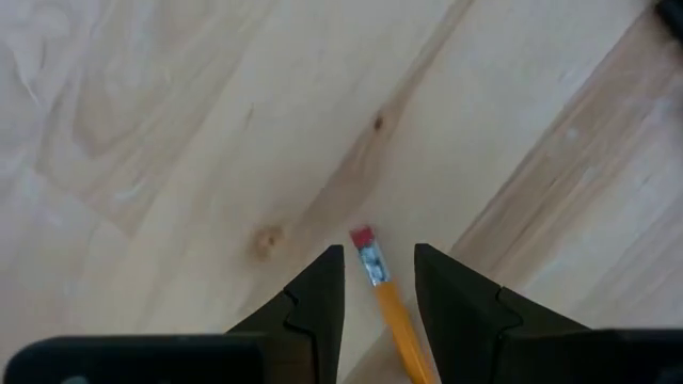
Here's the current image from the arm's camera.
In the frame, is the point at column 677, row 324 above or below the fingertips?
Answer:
Below.
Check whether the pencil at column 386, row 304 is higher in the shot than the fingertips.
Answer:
No.
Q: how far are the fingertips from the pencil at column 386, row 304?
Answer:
2.6 cm.
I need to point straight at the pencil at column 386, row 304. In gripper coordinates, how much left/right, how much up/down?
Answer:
Right by 0.5 cm; down by 2.4 cm.
